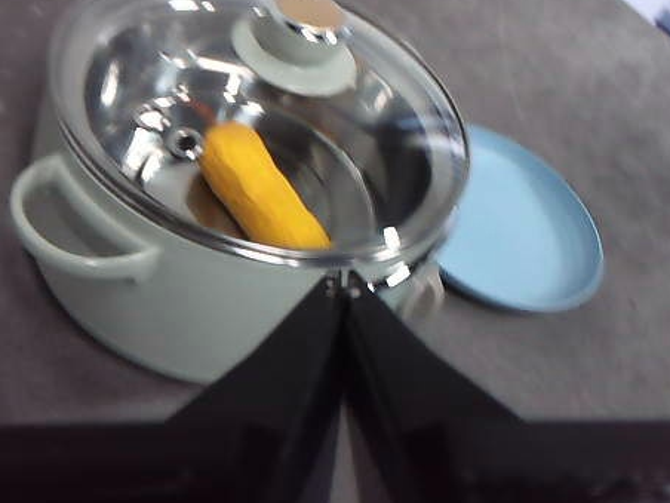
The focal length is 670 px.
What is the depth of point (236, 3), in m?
0.442
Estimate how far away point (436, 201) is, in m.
0.381
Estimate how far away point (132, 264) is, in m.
0.300
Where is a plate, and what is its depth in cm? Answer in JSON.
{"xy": [523, 251], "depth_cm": 55.8}
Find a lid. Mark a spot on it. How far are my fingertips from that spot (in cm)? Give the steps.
Where the fingertips would meet: at (346, 318), depth ≈ 12.3 cm
Lid: at (171, 51), depth ≈ 41.3 cm
Ahead = object depth − fingertip depth = 41.3 − 12.3 = 29.0 cm
Right of the fingertips ≈ -10.5 cm
Down from the fingertips ≈ -9.4 cm
Distance = √(ahead² + right² + down²) = √(29.0² + (-10.5)² + (-9.4)²) = 32.2 cm
